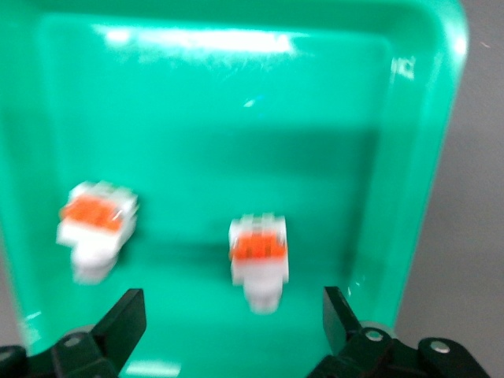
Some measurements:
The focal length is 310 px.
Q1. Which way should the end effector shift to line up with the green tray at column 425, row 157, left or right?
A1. right

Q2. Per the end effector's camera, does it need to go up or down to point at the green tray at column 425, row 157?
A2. up

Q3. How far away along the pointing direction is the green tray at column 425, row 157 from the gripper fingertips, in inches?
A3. 0.6 inches

